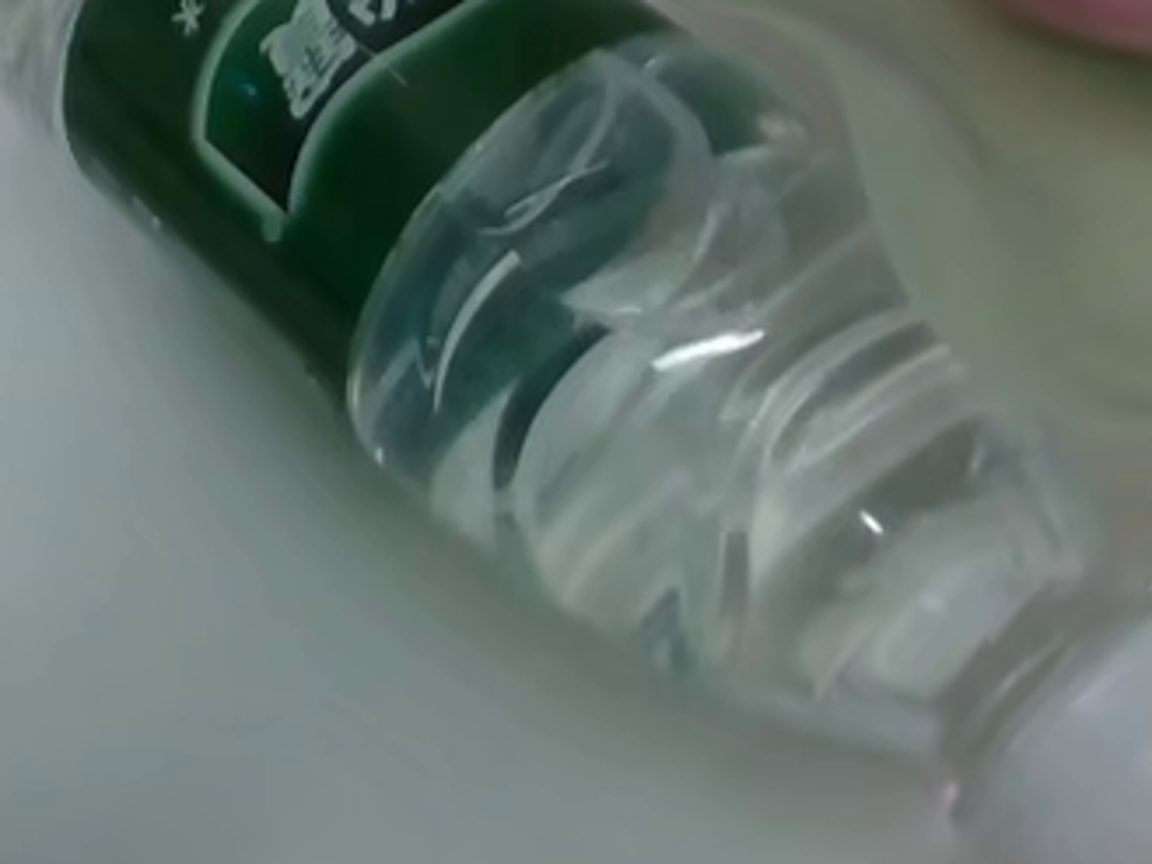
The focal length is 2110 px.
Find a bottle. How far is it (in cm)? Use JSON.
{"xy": [579, 267], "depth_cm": 21.4}
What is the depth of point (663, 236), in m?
0.213
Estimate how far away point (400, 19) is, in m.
0.225
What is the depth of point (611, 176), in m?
0.215
